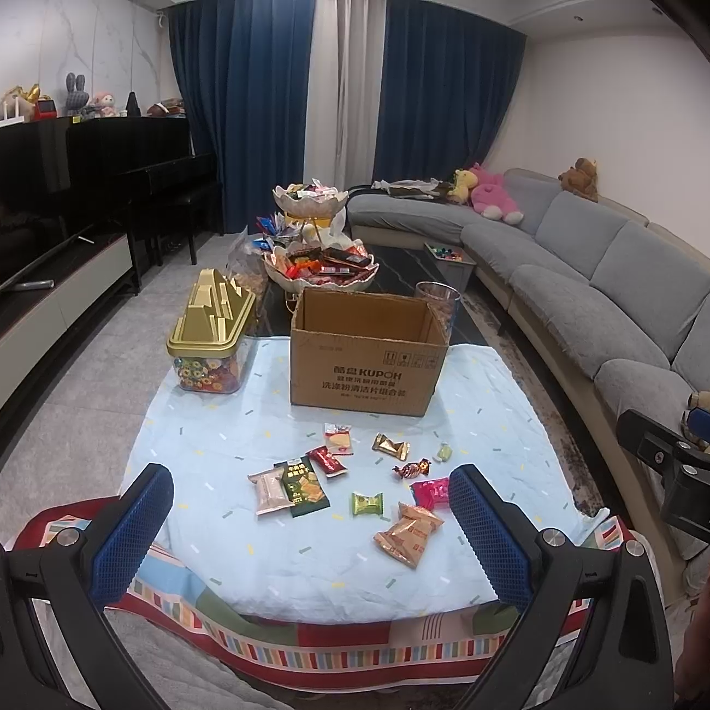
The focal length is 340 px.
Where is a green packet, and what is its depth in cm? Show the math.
Pixel: (303, 489)
Opposite edges: (286, 490), (318, 480)
Size in pixels = sqrt((318 - 286)^2 + (490 - 480)^2) = 34 px
Physical size ≈ 4.5 cm
Distance from the camera = focal length * physical size / size in pixels = 340 * 4.5 / 34 = 45.0 cm
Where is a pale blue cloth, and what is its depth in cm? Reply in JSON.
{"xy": [315, 568], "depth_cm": 35.7}
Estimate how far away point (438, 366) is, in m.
0.485
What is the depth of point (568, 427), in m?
1.056
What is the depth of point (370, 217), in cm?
197.1
